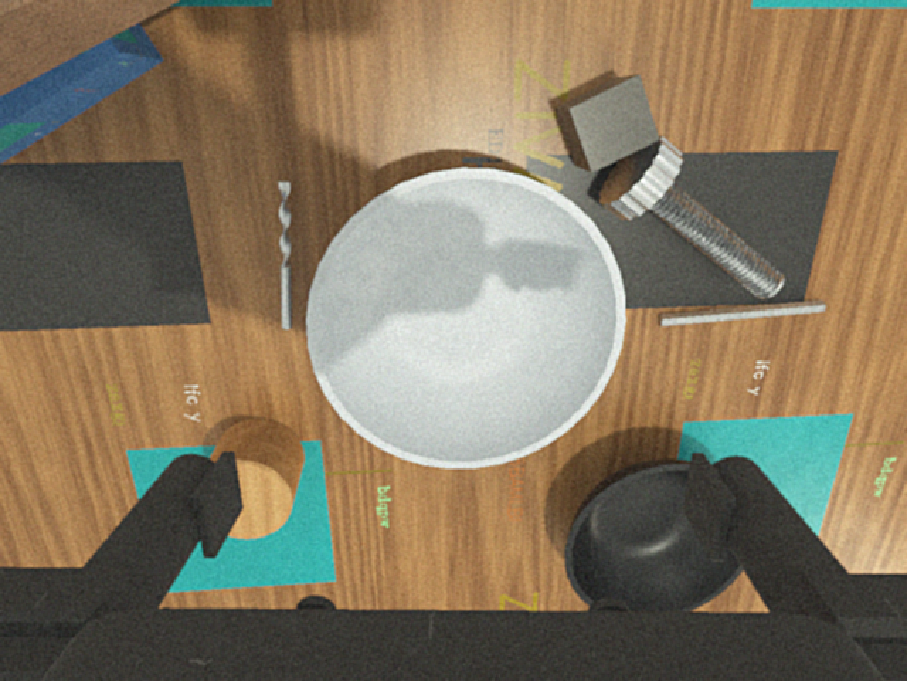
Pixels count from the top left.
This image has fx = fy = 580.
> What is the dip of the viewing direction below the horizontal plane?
67°.
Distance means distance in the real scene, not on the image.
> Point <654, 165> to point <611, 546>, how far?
17.7 cm.
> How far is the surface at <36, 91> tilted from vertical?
90°.
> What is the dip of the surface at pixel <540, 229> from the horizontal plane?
45°.
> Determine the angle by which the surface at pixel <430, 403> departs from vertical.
50°.
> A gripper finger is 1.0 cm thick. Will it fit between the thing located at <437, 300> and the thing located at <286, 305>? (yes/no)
Yes.
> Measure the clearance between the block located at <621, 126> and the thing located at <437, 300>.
1.4 cm.
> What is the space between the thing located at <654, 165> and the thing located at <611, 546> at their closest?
6.9 cm.
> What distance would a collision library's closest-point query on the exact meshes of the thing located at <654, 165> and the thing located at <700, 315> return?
1.2 cm.
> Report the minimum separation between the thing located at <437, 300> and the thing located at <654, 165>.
1.2 cm.
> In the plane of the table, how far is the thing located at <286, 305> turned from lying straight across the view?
85°.
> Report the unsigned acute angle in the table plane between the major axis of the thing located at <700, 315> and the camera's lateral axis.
4°.
